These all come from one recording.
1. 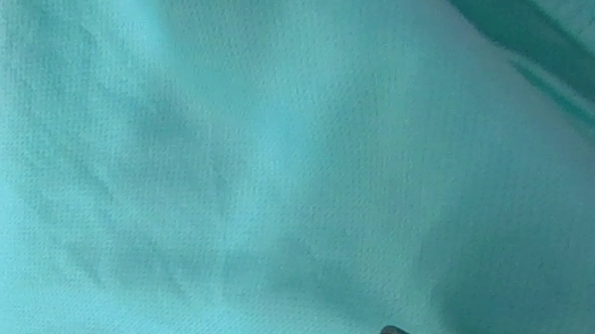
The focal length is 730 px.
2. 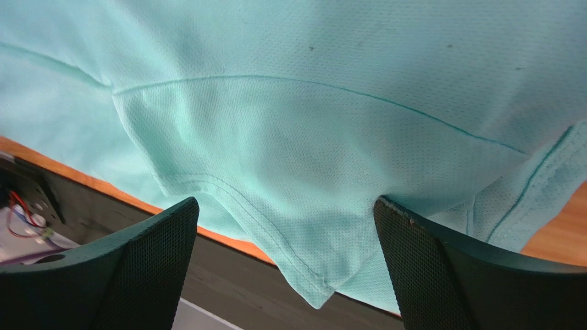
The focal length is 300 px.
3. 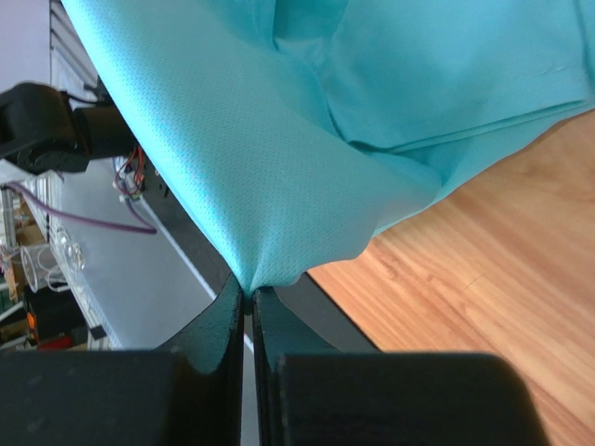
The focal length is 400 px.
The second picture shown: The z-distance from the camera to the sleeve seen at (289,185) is sixteen centimetres.
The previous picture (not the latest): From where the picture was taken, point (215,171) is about eighteen centimetres away.
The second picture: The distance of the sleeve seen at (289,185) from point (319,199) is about two centimetres.
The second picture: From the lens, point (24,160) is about thirty-two centimetres away.
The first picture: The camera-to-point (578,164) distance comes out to sixteen centimetres.
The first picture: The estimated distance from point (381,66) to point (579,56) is four centimetres.
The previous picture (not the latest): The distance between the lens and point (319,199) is sixteen centimetres.
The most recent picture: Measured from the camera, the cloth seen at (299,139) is sixteen centimetres away.
